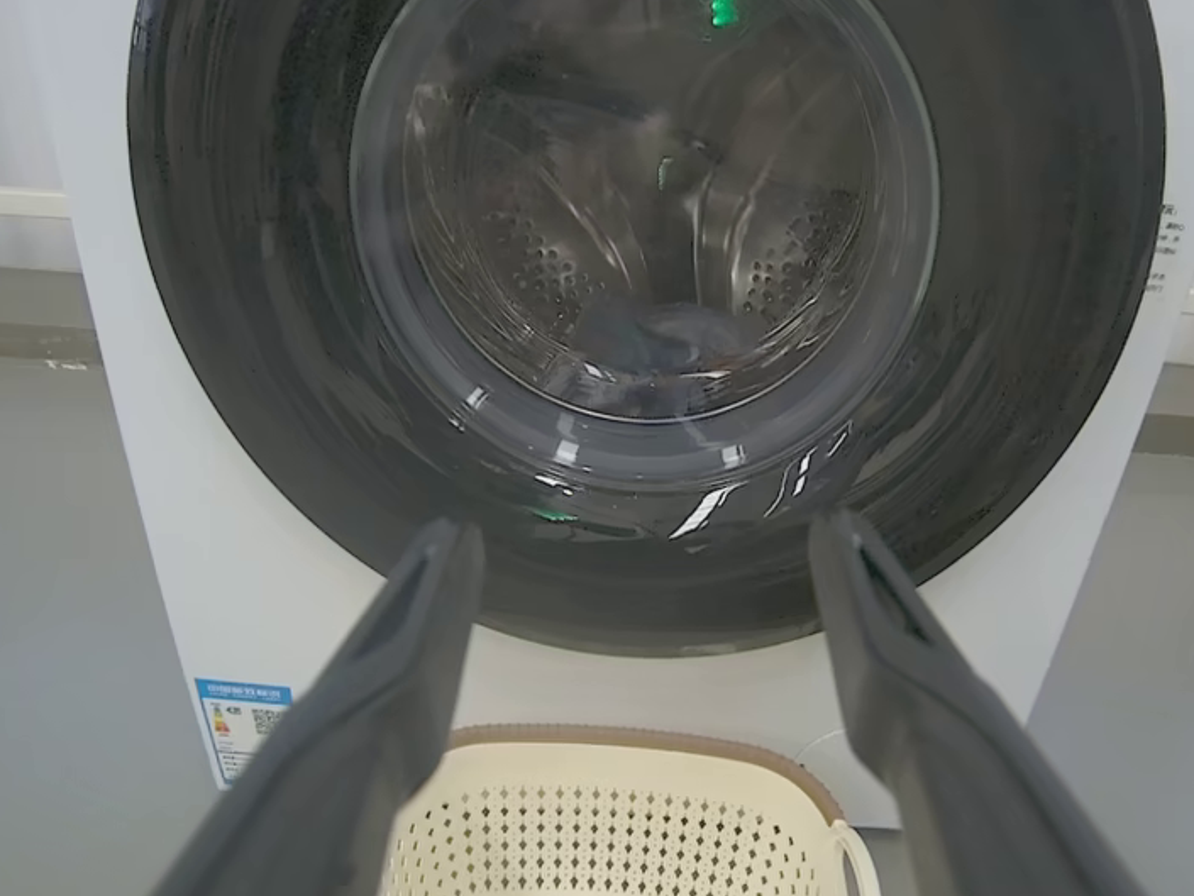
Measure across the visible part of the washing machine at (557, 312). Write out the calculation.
Real span ≈ 54.9 cm
Edges: (93, 312), (1177, 312)
Apparent span = 1177 - 93 = 1084 px
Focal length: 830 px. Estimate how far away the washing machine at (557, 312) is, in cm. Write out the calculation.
Distance from the camera = focal length * real span / apparent span = 830 * 54.9 / 1084 = 42.0 cm
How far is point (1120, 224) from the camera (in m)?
0.35
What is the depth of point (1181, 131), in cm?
37.6
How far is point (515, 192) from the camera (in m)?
0.43
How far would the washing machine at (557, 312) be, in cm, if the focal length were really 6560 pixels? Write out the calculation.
Distance from the camera = focal length * real span / apparent span = 6560 * 54.9 / 1084 = 332.2 cm
